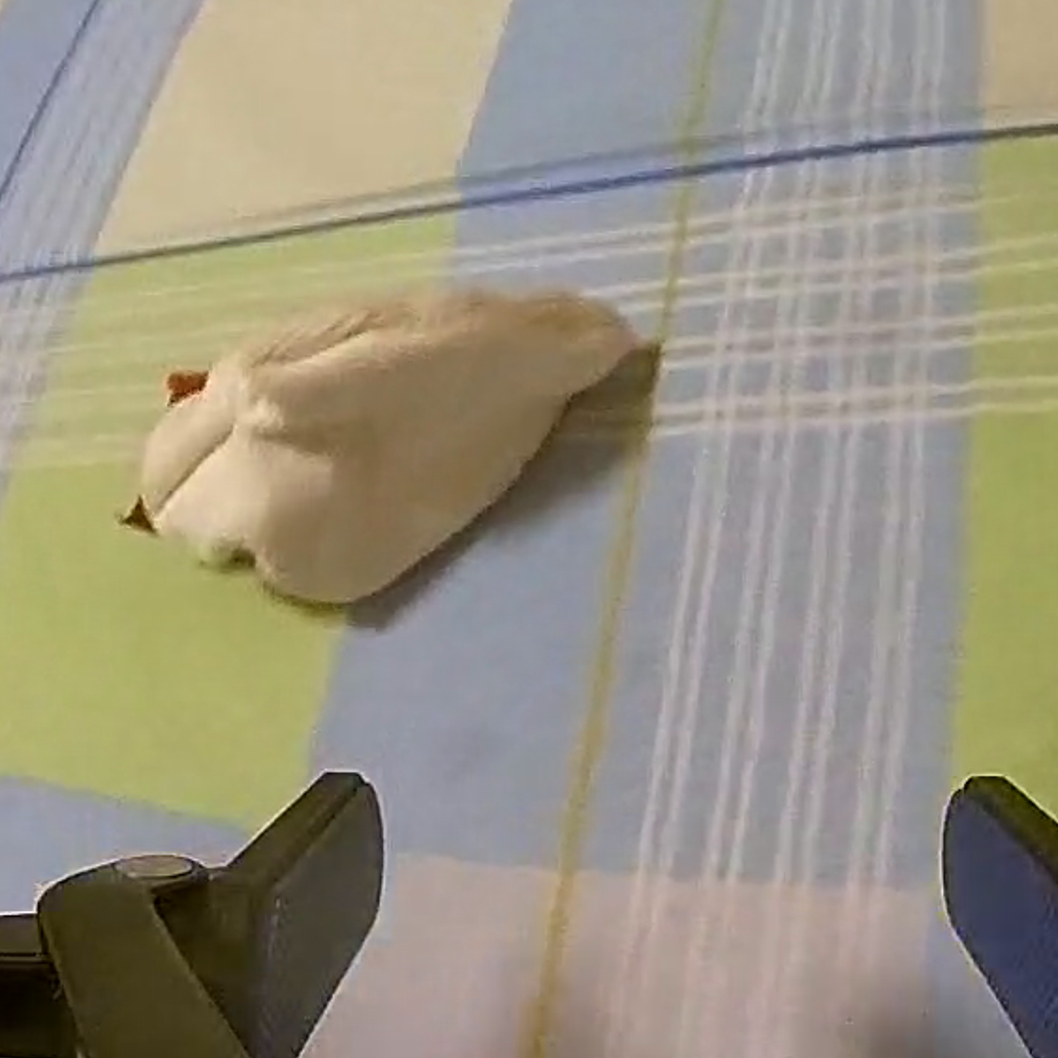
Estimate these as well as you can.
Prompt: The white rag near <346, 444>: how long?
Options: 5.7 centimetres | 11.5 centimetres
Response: 11.5 centimetres

